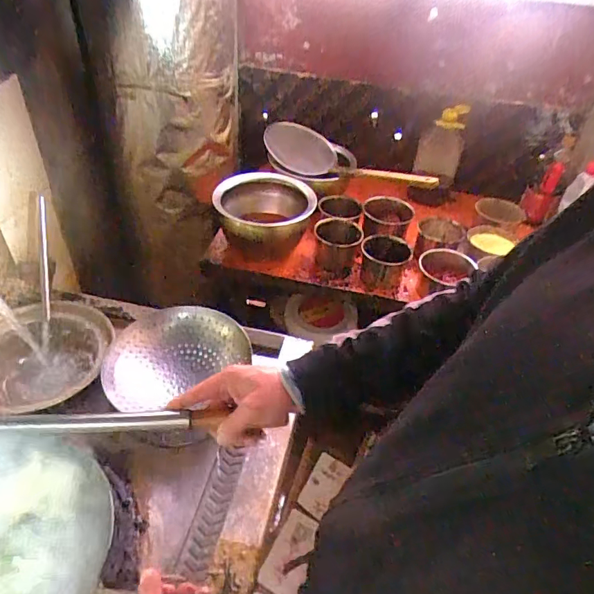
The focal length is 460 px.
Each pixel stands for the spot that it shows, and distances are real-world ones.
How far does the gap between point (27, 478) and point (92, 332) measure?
351 mm

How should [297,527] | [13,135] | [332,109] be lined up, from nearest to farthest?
1. [13,135]
2. [297,527]
3. [332,109]

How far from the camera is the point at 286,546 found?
4.646 feet

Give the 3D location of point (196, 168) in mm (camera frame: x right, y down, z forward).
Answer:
(-296, -377, 1365)

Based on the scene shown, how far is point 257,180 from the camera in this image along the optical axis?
138.4 centimetres

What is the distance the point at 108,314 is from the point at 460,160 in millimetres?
1249

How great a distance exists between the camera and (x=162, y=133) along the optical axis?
1.232 metres

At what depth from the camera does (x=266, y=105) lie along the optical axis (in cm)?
160.8

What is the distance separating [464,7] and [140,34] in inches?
34.75

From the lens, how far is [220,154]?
4.638 ft

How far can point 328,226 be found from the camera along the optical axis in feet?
4.464

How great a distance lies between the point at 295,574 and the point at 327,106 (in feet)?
5.331

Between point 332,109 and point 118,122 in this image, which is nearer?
point 118,122

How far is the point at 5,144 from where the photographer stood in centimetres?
112.2

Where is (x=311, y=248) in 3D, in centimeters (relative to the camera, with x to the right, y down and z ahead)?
(4.4, -14.4, 137.4)

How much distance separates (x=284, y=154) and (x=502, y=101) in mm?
767

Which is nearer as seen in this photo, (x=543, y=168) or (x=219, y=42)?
(x=219, y=42)

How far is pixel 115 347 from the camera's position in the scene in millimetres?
966

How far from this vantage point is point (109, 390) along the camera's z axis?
2.878 feet

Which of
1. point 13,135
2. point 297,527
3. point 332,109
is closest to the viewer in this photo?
point 13,135

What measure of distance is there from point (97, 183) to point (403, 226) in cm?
93.5

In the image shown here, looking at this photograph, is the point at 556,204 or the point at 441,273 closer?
the point at 441,273

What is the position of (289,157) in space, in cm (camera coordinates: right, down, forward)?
(-2.5, -42.9, 143.1)
